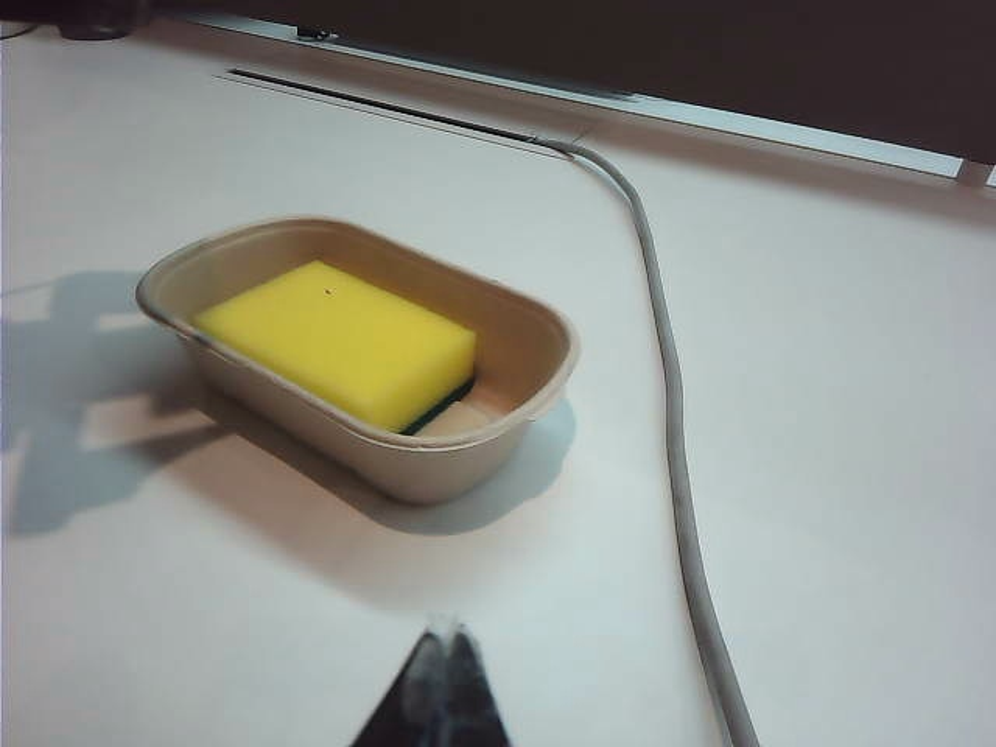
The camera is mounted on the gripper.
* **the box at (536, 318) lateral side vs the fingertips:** Right
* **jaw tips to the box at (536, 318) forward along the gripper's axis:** 21 centimeters
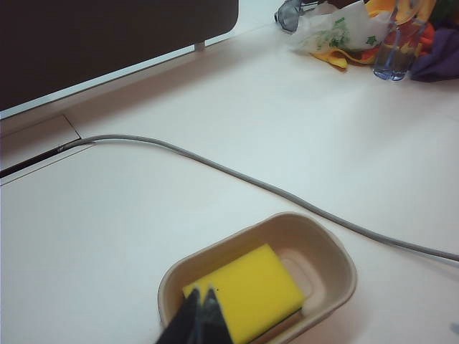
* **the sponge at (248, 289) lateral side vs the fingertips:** Right
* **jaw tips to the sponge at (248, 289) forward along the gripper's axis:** 8 centimeters
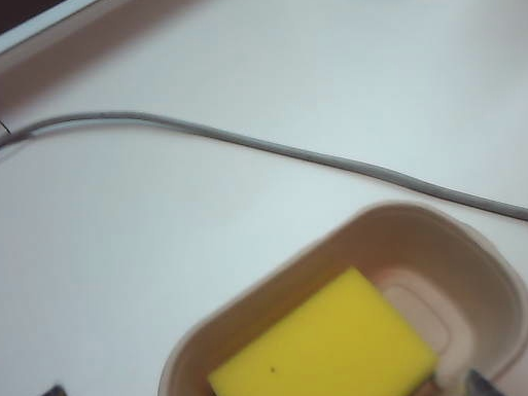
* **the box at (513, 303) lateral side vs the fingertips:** Right
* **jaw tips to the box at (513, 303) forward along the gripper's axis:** 6 centimeters
